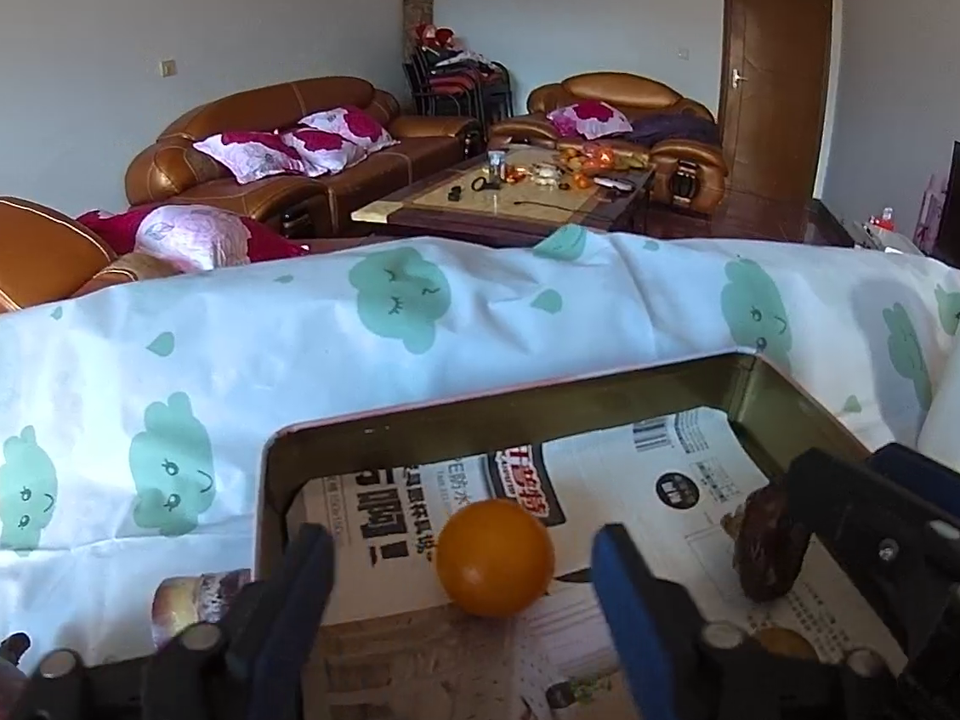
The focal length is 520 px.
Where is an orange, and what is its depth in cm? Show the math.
Position in the image: (497, 558)
Edges: (435, 558), (553, 558)
Apparent size = 553 - 435 = 118 px
Physical size ≈ 3.5 cm
Distance from the camera = focal length · physical size / apparent size = 520 · 3.5 / 118 = 15.4 cm
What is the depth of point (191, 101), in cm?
215.6
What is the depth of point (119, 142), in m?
1.87
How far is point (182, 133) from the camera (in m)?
2.01
